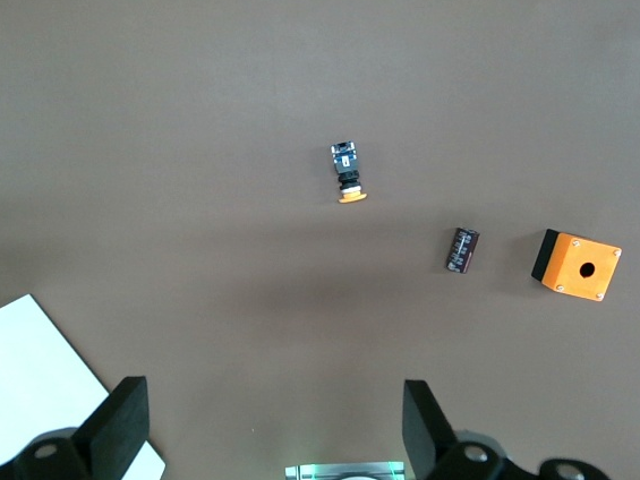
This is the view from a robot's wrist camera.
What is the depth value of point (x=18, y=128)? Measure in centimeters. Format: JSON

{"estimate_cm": 59.5}

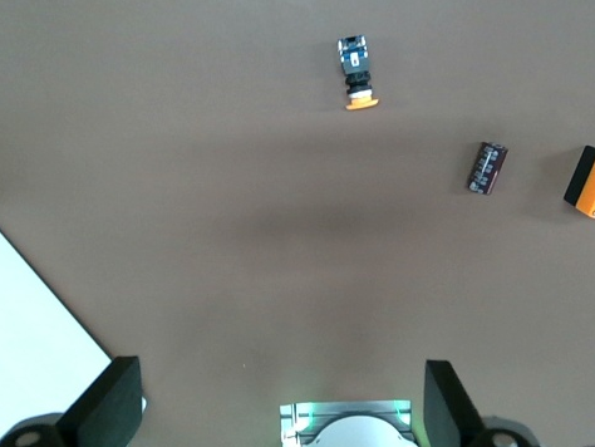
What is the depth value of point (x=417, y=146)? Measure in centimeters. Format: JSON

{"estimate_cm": 59.8}

